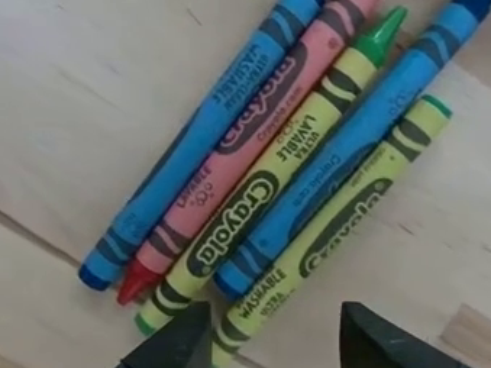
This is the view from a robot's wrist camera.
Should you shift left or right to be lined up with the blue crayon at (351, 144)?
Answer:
Right.
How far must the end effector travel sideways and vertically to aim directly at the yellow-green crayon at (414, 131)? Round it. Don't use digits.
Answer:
Right: three centimetres and up: four centimetres.
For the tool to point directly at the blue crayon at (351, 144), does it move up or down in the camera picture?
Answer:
Up.
